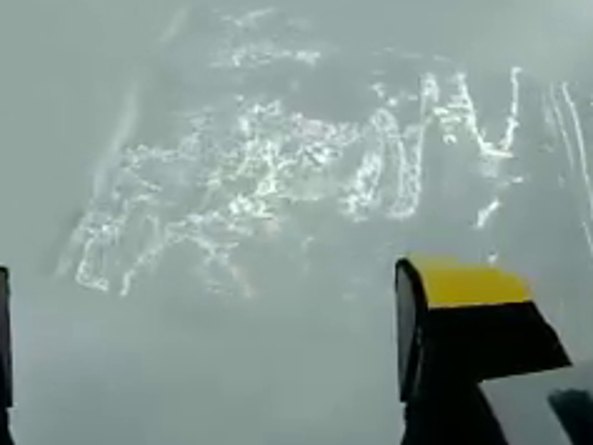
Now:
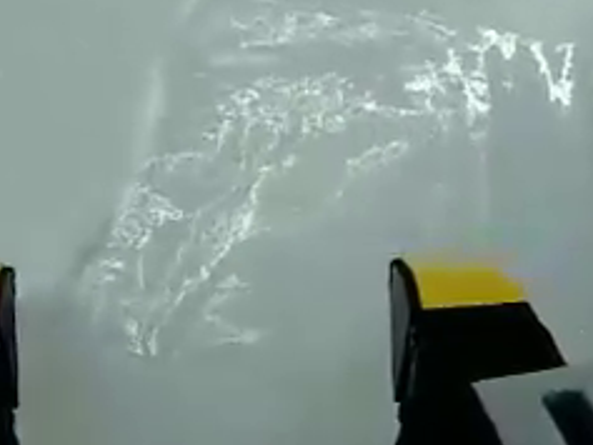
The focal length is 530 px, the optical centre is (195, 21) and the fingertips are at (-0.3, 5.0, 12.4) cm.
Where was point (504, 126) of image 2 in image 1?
[458, 144]
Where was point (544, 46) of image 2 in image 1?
[499, 72]
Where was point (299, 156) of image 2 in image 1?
[258, 166]
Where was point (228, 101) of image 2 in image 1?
[195, 123]
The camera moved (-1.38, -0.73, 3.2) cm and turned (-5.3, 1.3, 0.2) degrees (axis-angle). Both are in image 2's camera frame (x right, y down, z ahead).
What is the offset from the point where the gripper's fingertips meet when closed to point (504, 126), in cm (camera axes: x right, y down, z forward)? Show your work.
Match in image 1: (458, 144)
Lens distortion: too large to triangulate
Depth ≈ 18.5 cm
Right of the camera ≈ 12.5 cm
Down from the camera ≈ 4.2 cm
From the fingertips = (right, down, depth) - fingertips = (12.5, 4.2, 18.5) - (-0.3, 5.0, 12.4) = (12.8, -0.8, 6.1) cm
If I closed now, would that point be between the fingertips? no
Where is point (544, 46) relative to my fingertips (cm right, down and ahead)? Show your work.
Match in image 1: (499, 72)
Lens distortion: too large to triangulate
Depth ≈ 22.0 cm
Right of the camera ≈ 17.3 cm
Down from the camera ≈ 1.2 cm
From the fingertips = (right, down, depth) - fingertips = (17.3, 1.2, 22.0) - (-0.3, 5.0, 12.4) = (17.6, -3.8, 9.6) cm
If I closed now, would that point be between the fingertips? no
